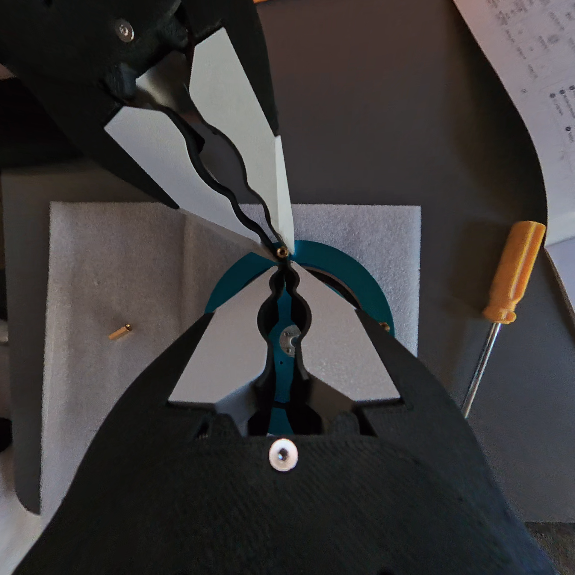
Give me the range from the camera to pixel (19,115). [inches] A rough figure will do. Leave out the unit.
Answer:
7
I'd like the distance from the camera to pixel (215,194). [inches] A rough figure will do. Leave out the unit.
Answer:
5
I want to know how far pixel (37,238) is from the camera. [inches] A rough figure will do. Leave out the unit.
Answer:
8
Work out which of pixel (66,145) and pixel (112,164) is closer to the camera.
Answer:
pixel (112,164)
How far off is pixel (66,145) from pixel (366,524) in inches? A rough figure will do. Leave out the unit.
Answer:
11
